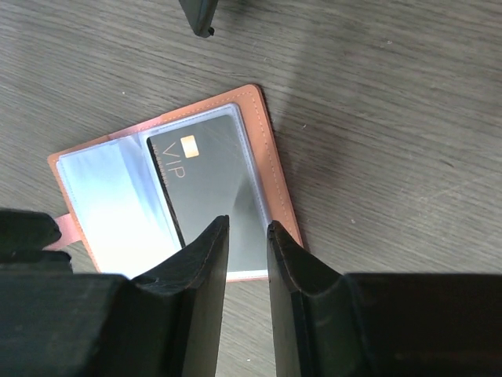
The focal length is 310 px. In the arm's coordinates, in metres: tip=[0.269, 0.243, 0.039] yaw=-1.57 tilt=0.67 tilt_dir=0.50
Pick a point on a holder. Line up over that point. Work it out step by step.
Holder: pixel (274, 169)
Where the gripper would land: (258, 213)
Error right in the picture ≈ 0.009 m
Error up in the picture ≈ 0.025 m
Picture right, in the arm's axes = (cos(yaw), sin(yaw)) = (cos(-1.57), sin(-1.57)) = (0.001, -1.000)
Picture up, in the arm's axes = (-sin(yaw), cos(yaw)) = (1.000, 0.001)
Move = error right × picture right + error up × picture up = 0.009 × (0.001, -1.000) + 0.025 × (1.000, 0.001) = (0.025, -0.009) m
Target = tip + move = (0.269, 0.243) + (0.025, -0.009) = (0.294, 0.234) m
Distance to move = √(0.025² + (-0.009)²) = 0.027 m
Lined up to begin with (within 0.02 m)? 0.027 ≥ 0.02, so no
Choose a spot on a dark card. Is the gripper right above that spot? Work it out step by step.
Dark card: pixel (208, 188)
Where the gripper would land: (258, 213)
Error right in the picture ≈ -0.029 m
Error up in the picture ≈ 0.011 m
Picture right, in the arm's axes = (cos(yaw), sin(yaw)) = (cos(-1.57), sin(-1.57)) = (0.001, -1.000)
Picture up, in the arm's axes = (-sin(yaw), cos(yaw)) = (1.000, 0.001)
Move = error right × picture right + error up × picture up = -0.029 × (0.001, -1.000) + 0.011 × (1.000, 0.001) = (0.011, 0.029) m
Target = tip + move = (0.269, 0.243) + (0.011, 0.029) = (0.280, 0.272) m
Distance to move = √(0.011² + 0.029²) = 0.031 m
Lined up (within 0.02 m)? 0.031 ≥ 0.02, so no
